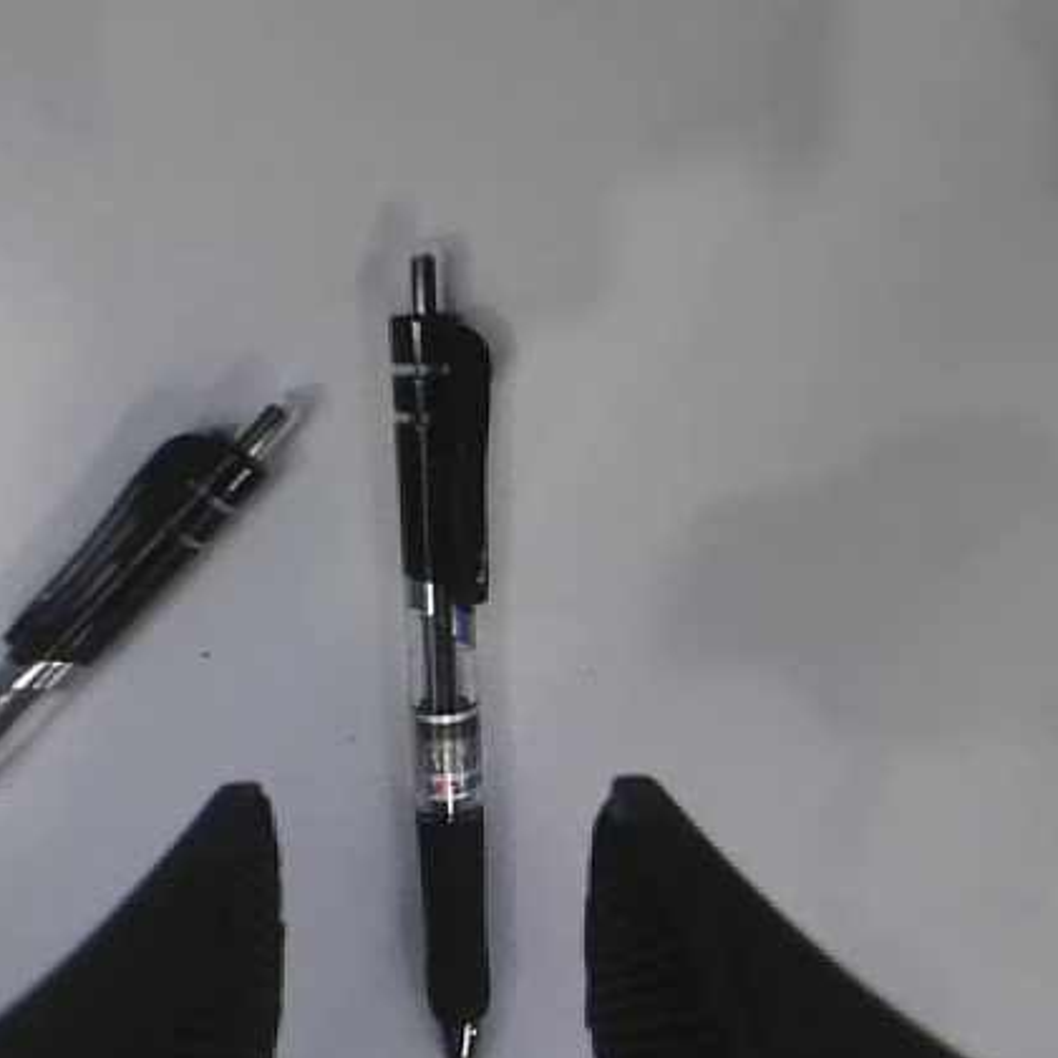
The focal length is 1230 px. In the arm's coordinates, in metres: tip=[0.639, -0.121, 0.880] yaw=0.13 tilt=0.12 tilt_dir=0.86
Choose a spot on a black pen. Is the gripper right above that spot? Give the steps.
Black pen: pixel (439, 353)
Going straight down, the gripper lands at: (369, 526)
Error right in the image ≈ 0.011 m
Error up in the image ≈ 0.029 m
Image right, in the arm's axes = (cos(yaw), sin(yaw)) = (cos(0.13), sin(0.13)) = (0.992, 0.130)
Image up, in the arm's axes = (-sin(yaw), cos(yaw)) = (-0.130, 0.992)
Move = error right × image right + error up × image up = 0.011 × (0.992, 0.130) + 0.029 × (-0.130, 0.992) = (0.007, 0.030) m
Target = tip + move = (0.639, -0.121) + (0.007, 0.030) = (0.646, -0.091) m
Distance to move = √(0.007² + 0.030²) = 0.031 m
Lined up (within 0.02 m)? 0.031 ≥ 0.02, so no
